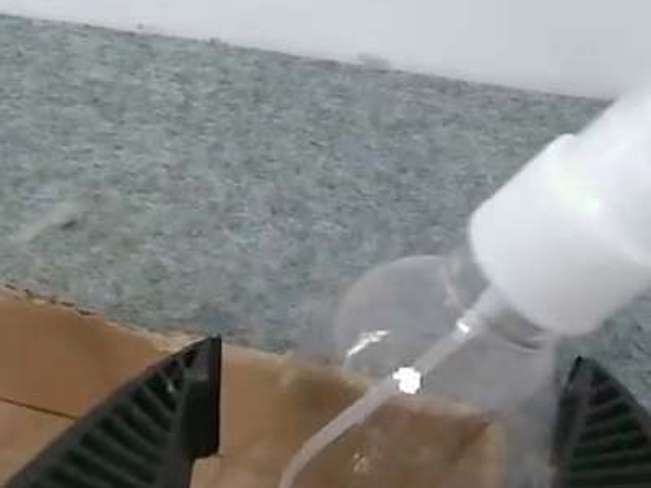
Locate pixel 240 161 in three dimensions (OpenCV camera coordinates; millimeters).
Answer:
(-30, -29, 257)

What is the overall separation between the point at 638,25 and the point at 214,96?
0.155 metres

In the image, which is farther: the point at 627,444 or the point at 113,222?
the point at 113,222

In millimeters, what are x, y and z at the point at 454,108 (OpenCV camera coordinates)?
(49, -52, 278)

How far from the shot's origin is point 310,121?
0.270m

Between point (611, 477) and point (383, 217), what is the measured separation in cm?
15.7

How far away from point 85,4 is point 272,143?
0.338 feet

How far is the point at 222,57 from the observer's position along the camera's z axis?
11.38 inches

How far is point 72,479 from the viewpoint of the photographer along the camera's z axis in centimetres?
9.2

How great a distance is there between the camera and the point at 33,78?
10.89 inches

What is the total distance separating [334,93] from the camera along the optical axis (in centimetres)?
28.0

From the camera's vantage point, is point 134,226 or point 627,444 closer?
point 627,444

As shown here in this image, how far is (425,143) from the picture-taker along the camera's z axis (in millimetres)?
267

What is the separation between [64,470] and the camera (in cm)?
9.2

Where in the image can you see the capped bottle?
(547, 244)

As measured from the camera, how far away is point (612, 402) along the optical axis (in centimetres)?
10.8

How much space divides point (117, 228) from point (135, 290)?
0.025 m
